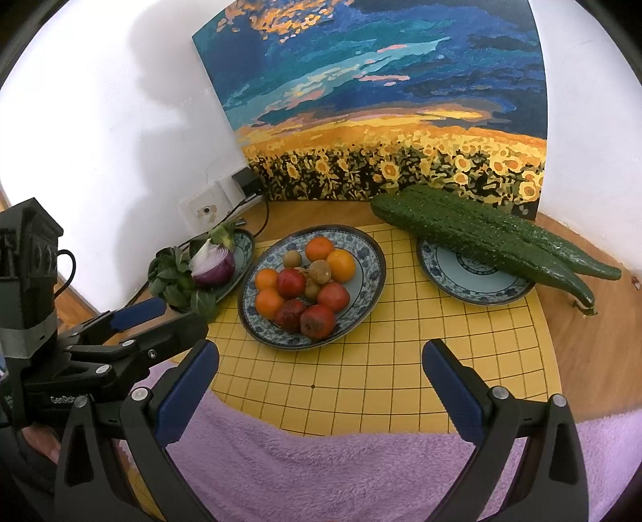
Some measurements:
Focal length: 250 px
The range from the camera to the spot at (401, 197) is 266 millimetres.
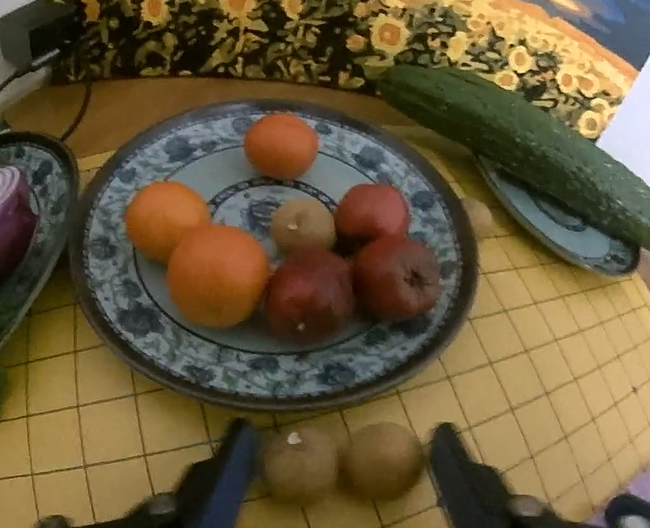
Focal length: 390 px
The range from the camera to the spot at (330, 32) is 253 millimetres.
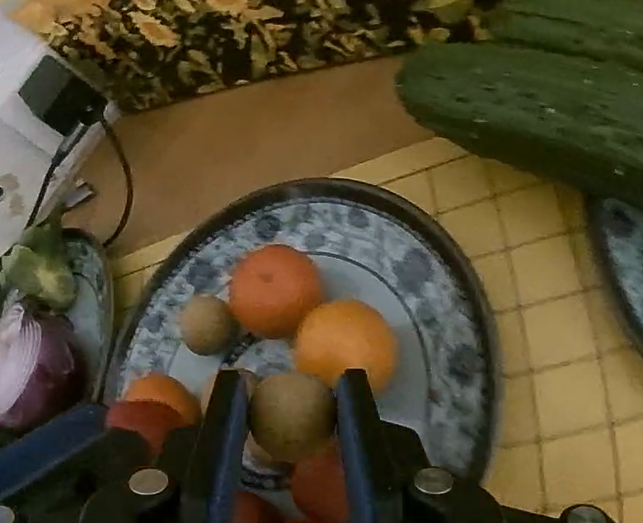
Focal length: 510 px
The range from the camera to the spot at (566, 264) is 159 millimetres.
